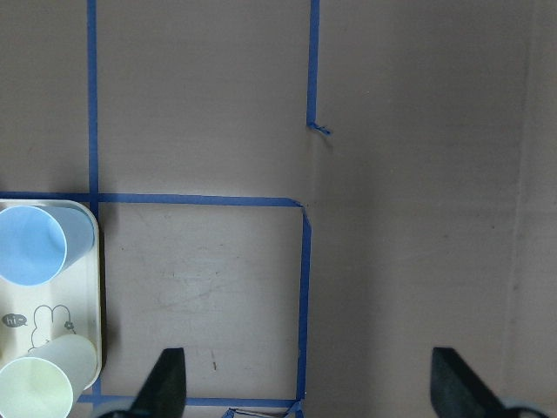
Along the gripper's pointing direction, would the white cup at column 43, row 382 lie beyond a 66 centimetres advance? no
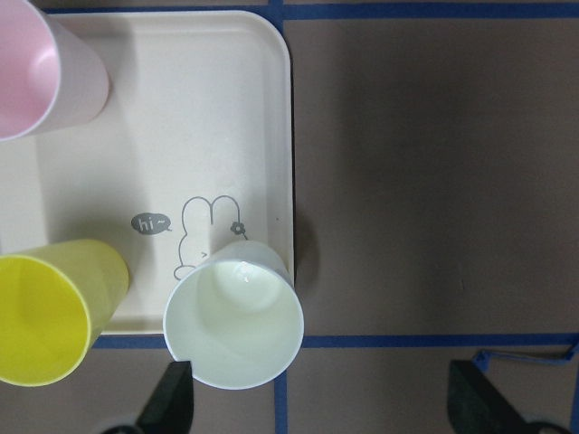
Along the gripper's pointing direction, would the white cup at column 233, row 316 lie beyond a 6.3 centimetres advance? yes
